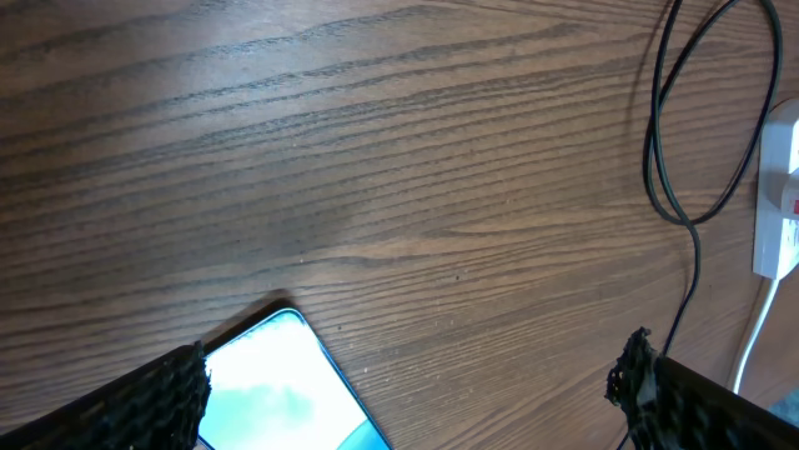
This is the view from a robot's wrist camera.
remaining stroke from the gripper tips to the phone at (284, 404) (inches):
3.3
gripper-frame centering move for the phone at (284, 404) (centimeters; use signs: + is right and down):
[-6.3, 11.1]
